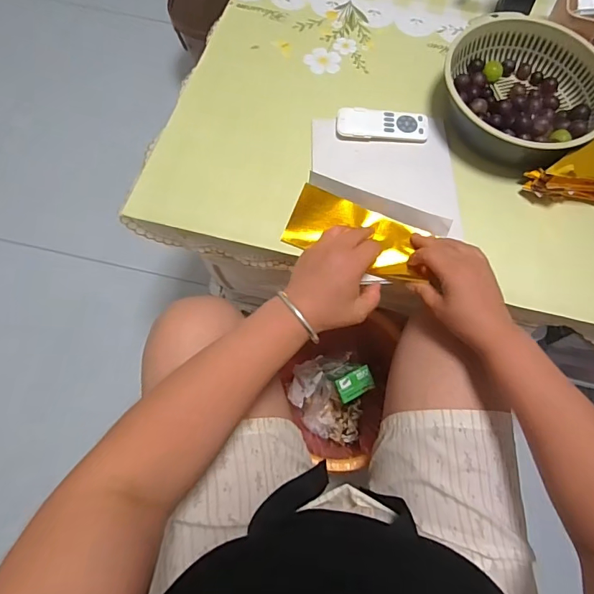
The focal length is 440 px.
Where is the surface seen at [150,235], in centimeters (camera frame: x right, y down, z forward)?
(-19.1, -8.5, 60.7)

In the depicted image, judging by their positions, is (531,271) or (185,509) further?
(531,271)

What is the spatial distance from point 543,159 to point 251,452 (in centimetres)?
50.3

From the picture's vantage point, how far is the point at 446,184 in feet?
1.77

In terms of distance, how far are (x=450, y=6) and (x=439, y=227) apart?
417 mm

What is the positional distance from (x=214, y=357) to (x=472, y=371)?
0.28 m

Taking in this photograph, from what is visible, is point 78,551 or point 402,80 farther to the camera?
point 402,80

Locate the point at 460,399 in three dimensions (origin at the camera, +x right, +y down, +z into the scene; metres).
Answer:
(0.185, 0.113, 0.486)

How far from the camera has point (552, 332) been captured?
74.8 cm

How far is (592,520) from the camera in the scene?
348 millimetres

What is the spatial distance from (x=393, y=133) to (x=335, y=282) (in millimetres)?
258

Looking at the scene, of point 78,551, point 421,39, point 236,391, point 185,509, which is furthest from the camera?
point 421,39

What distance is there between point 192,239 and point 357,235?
0.24 m

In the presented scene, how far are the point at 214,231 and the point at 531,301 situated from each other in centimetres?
43.7

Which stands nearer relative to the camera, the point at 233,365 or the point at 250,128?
the point at 233,365

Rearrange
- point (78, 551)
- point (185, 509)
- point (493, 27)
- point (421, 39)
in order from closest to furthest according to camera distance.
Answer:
point (78, 551), point (185, 509), point (493, 27), point (421, 39)

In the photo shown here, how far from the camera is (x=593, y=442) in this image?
355mm

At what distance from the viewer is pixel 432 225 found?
1.713 ft

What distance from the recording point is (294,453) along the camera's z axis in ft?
1.82

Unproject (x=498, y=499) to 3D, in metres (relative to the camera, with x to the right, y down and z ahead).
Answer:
(0.213, 0.210, 0.462)

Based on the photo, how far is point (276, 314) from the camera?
0.44 meters

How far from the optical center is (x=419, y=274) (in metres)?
0.54

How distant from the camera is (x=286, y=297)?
1.518 feet
